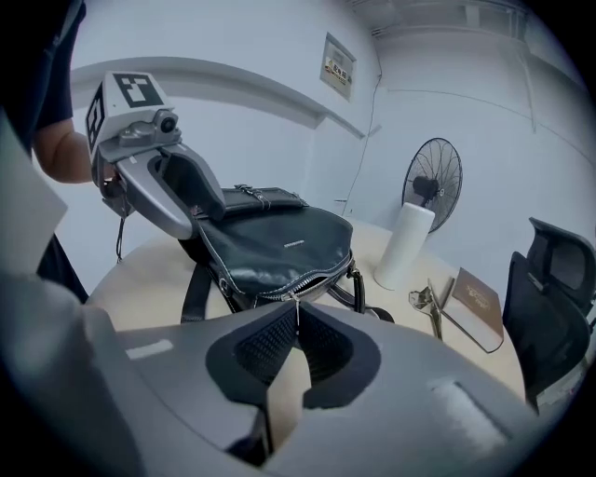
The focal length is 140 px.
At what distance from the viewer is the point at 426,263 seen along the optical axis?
0.361 metres

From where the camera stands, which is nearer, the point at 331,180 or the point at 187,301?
the point at 187,301

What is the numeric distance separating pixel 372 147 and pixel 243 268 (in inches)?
66.80

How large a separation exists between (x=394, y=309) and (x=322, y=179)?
4.138 ft

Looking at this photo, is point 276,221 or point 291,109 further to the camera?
point 291,109

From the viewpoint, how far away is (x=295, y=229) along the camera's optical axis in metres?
0.228

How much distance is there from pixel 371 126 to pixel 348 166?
0.543 metres

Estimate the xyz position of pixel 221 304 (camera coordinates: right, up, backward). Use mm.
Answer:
(-116, -107, -182)

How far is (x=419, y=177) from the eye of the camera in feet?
2.839

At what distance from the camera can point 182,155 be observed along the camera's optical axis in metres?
0.123

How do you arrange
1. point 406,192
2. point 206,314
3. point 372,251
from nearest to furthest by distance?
1. point 206,314
2. point 372,251
3. point 406,192

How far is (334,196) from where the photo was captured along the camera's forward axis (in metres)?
1.471

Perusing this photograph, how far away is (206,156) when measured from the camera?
0.686 m

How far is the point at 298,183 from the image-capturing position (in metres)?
1.202

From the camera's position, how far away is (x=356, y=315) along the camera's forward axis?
3.00 inches

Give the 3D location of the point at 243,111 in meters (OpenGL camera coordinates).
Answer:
(-0.344, 0.756, -0.681)

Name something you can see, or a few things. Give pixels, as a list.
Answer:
- zipper (321, 275)

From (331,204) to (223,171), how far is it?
1084mm
